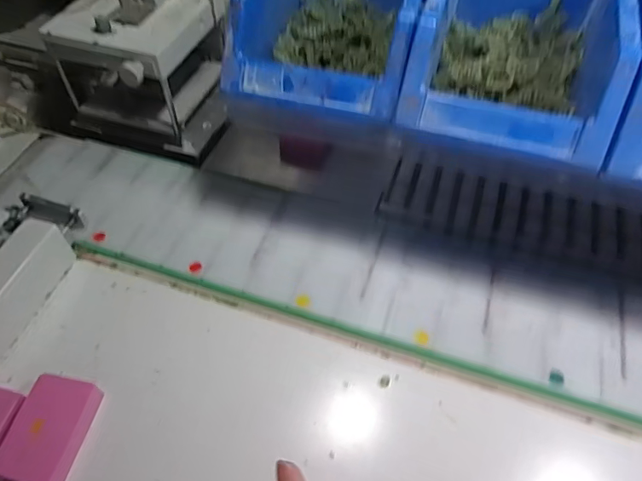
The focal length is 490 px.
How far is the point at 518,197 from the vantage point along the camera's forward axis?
47.1 centimetres

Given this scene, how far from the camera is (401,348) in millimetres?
375

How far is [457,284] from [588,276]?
11.5 cm

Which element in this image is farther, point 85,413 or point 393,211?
point 393,211

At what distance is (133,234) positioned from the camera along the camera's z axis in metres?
0.430

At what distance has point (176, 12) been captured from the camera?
1.488ft

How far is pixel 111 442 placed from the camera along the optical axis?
32.8cm

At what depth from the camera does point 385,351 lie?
14.71 inches

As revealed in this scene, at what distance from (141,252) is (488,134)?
0.295 meters

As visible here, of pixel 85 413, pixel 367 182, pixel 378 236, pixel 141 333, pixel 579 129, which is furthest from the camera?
pixel 367 182

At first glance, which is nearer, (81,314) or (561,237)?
(81,314)

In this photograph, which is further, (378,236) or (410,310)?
(378,236)

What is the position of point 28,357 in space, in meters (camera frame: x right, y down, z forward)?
(-0.227, 0.091, 0.367)

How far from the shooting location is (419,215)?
0.464 meters

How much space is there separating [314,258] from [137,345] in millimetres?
156

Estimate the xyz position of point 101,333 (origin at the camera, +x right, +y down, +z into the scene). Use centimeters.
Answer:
(-17.4, 7.3, 37.6)

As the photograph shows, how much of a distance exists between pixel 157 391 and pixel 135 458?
4.7cm

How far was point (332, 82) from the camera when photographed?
0.328 m

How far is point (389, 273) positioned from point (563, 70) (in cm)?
19.1

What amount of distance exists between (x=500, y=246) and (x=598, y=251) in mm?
79

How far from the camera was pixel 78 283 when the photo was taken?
0.407m

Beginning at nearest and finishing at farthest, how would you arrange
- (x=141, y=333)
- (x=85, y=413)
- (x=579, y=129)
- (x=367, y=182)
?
(x=579, y=129)
(x=85, y=413)
(x=141, y=333)
(x=367, y=182)

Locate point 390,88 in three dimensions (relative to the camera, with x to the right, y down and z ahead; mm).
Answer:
(44, -97, 318)
